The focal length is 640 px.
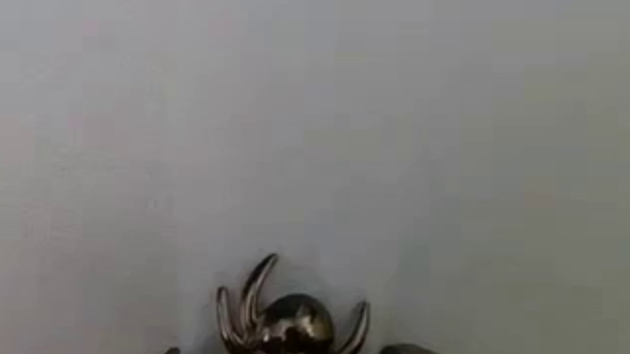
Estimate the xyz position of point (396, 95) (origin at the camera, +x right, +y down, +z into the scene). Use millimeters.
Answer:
(12, -13, 106)

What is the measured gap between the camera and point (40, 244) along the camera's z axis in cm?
9.9

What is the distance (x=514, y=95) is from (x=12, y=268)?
8.6cm

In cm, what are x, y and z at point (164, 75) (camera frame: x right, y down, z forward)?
(-2.4, -1.6, 10.0)

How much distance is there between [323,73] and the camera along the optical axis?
0.103 m

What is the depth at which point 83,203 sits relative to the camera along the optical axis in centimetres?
9.9

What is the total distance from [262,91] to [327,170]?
0.016m

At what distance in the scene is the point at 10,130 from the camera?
0.318 feet

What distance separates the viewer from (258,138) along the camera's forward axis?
0.336 feet

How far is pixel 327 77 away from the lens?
104mm

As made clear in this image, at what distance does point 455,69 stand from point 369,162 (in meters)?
0.019

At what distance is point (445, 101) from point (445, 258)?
2.5 cm

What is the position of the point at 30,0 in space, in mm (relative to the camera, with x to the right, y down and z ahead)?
(-44, -27, 96)

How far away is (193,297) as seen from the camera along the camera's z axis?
0.103 metres

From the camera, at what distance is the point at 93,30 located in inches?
3.85

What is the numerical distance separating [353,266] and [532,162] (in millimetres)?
33

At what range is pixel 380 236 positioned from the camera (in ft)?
0.349
